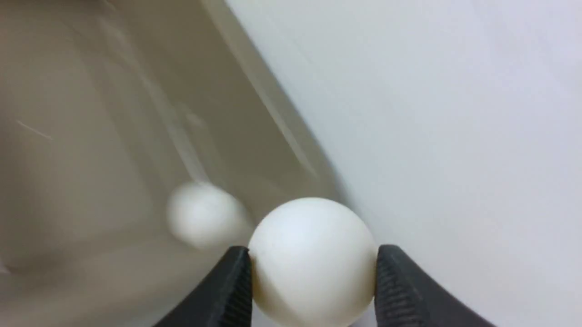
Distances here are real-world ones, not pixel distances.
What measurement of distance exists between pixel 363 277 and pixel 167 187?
0.205 metres

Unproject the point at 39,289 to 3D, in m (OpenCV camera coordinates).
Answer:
(-0.145, 0.066, 0.230)

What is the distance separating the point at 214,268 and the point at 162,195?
7.52 inches

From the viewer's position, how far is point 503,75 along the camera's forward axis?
166 mm

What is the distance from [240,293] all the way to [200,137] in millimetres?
230

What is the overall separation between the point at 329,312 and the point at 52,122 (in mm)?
260

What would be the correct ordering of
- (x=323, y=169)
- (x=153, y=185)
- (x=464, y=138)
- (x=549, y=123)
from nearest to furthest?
(x=549, y=123) < (x=464, y=138) < (x=323, y=169) < (x=153, y=185)

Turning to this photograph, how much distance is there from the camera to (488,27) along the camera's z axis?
6.44 inches

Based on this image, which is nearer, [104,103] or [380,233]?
[380,233]

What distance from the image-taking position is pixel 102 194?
26.7 cm

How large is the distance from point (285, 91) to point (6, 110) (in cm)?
18.8

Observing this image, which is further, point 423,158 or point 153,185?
point 153,185

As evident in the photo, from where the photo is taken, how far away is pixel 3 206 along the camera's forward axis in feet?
0.799

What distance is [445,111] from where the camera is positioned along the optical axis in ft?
0.630

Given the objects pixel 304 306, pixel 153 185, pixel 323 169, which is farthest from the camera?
pixel 153 185

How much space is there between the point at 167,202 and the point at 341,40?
0.153 meters

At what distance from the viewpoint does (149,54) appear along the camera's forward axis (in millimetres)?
350

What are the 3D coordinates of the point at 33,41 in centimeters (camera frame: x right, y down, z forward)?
(-20.4, -10.0, 31.6)

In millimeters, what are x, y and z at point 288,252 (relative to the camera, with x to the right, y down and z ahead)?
(-3, 22, 110)

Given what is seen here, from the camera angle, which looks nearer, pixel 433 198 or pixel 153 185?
pixel 433 198

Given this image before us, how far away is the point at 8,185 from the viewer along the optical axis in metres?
0.251

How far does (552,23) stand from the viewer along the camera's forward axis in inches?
5.74

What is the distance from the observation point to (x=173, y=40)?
31.5 cm
